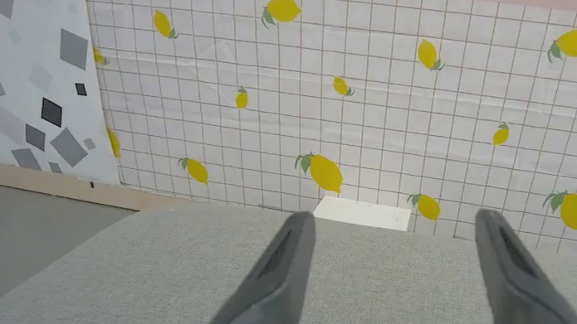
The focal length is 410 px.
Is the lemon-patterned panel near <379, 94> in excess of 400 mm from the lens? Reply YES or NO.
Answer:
YES
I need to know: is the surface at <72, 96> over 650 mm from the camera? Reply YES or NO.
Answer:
YES
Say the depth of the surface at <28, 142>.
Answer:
It's 1351 mm away.
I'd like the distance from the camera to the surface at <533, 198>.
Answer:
Estimated at 850 mm.
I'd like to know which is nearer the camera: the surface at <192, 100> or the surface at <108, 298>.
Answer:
The surface at <108, 298> is closest.
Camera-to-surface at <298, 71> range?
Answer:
Estimated at 960 mm.
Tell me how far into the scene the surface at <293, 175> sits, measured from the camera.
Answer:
Estimated at 1061 mm.
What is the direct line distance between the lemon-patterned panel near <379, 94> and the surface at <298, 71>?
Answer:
~191 mm
